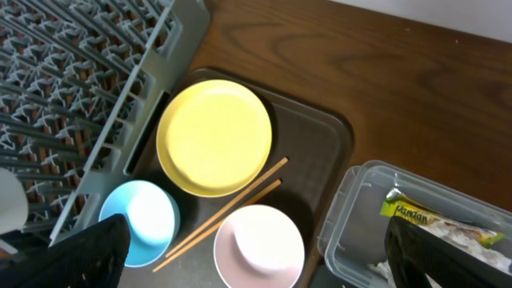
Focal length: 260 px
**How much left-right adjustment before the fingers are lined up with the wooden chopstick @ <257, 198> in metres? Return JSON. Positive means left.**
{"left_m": -0.004}

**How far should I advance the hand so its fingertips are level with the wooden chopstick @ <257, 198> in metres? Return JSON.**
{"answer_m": 0.254}

